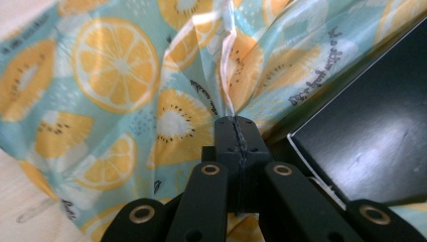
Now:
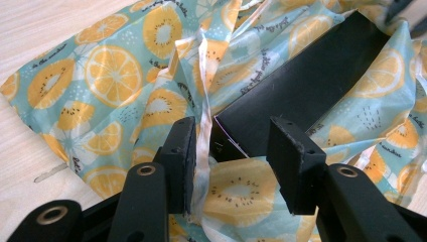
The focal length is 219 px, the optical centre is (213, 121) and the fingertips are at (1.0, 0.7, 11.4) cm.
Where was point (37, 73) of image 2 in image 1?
[9, 62]
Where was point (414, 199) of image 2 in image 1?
out of view
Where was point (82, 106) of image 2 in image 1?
[72, 119]
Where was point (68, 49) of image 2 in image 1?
[50, 25]
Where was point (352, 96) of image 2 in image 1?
out of view
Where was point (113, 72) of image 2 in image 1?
[117, 60]
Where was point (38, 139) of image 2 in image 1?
[14, 163]
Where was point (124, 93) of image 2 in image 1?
[136, 90]
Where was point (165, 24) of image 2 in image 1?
out of view
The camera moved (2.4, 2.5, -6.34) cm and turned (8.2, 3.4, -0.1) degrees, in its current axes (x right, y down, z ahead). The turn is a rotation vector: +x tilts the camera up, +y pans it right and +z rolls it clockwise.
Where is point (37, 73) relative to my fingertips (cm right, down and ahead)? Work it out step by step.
Match in image 1: (9, 62)
Lens distortion: small
Without the rotation = (9, 62) rotated by (-8.2, -3.4, 0.1) degrees = (-10, 92)
Disparity in x = -10 - 37 = -47 px
Pixels from centre = -10 - 213 = -223 px
Depth = (focal length · move right - pixels from centre · move ahead) / disparity = (219 · 2.4 - (-223) · (-6.34)) / (-47) = (525.6 - 1413.82) / (-47) = -888.22 / (-47) = 18.9 cm
Right of the camera ≈ -15.4 cm
Down from the camera ≈ -4.2 cm
From the fingertips = (right, down, depth) - fingertips = (-15.4, -4.2, 18.9) - (1.0, 0.7, 11.4) = (-16.4, -4.9, 7.5) cm
Would the fingertips close on that exact spot? no
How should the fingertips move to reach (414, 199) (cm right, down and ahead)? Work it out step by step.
Match in image 1: out of view, so can't triangulate
Estimated depth ≈ 19.8 cm
Right of the camera = (x - centre x) · depth / focal length = (414 - 213) · 19.8 / 219 = 18.2 cm
Down from the camera = (y - centre y) · depth / focal length = (199 - 121) · 19.8 / 219 = 7.1 cm
From the fingertips = (right, down, depth) - fingertips = (18.2, 7.1, 19.8) - (1.0, 0.7, 11.4) = (17.2, 6.4, 8.4) cm
Would the fingertips close on that exact spot? no
